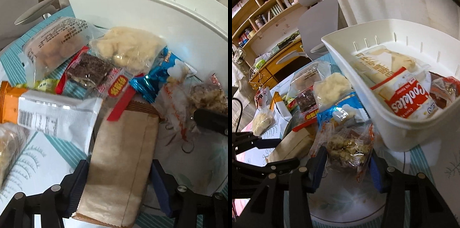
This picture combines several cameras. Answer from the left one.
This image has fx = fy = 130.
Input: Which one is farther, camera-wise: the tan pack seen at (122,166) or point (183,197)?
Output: tan pack seen at (122,166)
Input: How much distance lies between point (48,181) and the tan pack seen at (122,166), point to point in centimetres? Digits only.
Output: 8.7
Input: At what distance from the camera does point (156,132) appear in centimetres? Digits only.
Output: 11.4
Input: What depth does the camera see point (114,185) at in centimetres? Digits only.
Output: 9.8
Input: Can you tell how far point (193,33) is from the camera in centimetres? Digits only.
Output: 9.5
